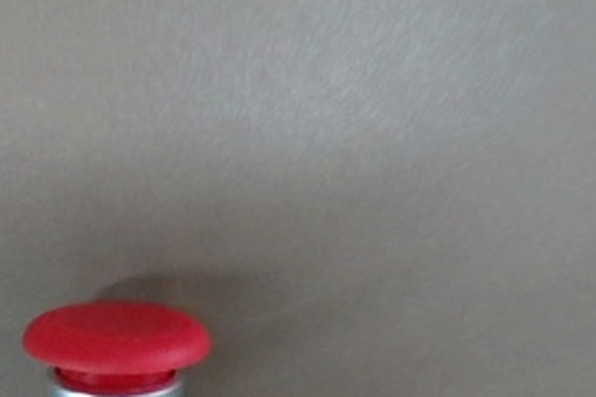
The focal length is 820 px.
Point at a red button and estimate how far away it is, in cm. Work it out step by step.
Pixel: (109, 347)
Opposite edges: (24, 348), (208, 348)
Size in pixels = 208 - 24 = 184 px
Physical size ≈ 4.0 cm
Depth = focal length * physical size / size in pixels = 820 * 4.0 / 184 = 17.8 cm
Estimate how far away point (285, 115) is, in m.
0.196
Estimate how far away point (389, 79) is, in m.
0.196
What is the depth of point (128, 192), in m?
0.197
